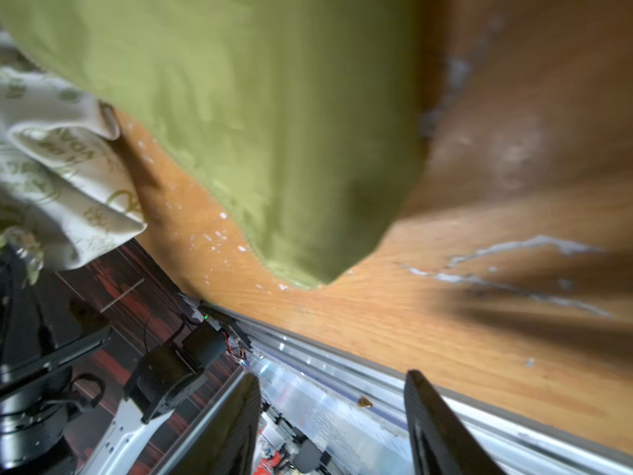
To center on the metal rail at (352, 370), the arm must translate right.
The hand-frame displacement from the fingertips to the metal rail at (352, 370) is 20 mm to the right, 95 mm down and 79 mm forward.
